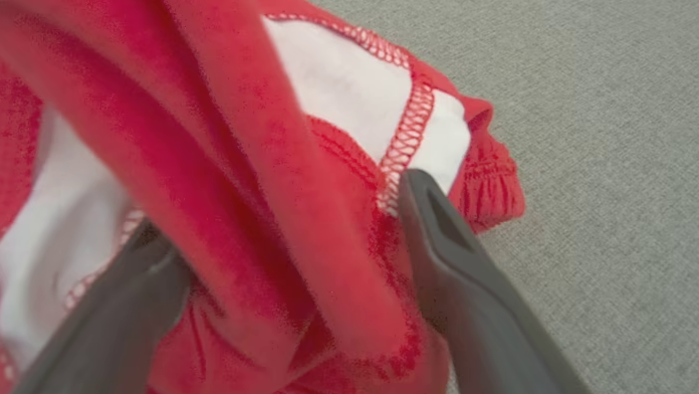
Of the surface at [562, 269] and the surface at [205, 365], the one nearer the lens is the surface at [205, 365].
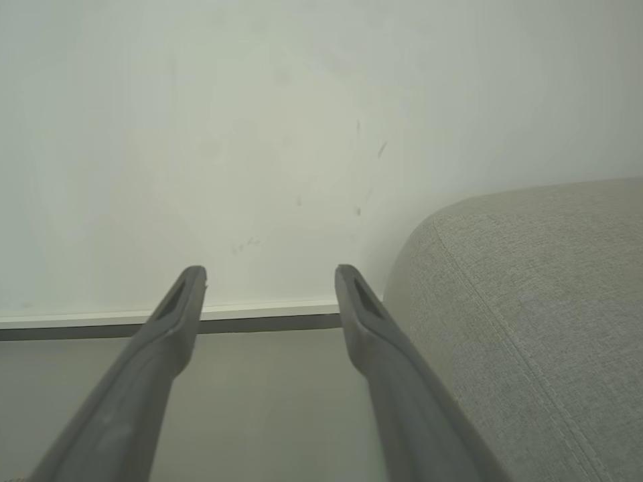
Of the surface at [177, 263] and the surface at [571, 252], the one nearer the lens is the surface at [571, 252].
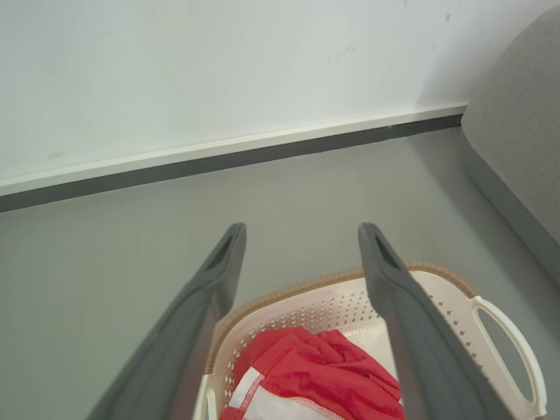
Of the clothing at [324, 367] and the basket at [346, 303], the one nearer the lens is the clothing.
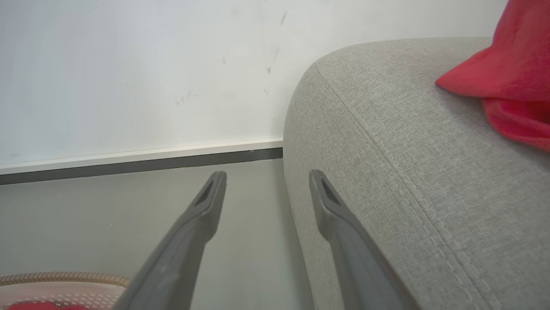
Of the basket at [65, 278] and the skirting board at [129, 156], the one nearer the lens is the basket.
